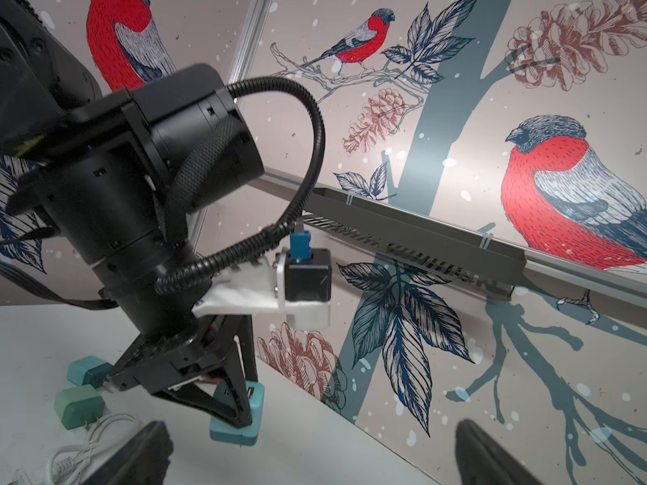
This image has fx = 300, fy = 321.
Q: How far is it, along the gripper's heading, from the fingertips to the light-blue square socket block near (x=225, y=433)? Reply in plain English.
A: Around 4 inches forward.
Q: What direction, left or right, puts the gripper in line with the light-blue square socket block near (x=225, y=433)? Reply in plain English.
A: Left, no doubt.
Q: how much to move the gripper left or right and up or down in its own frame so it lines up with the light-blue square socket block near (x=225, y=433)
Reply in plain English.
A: Move the gripper 3 inches left and 6 inches down.
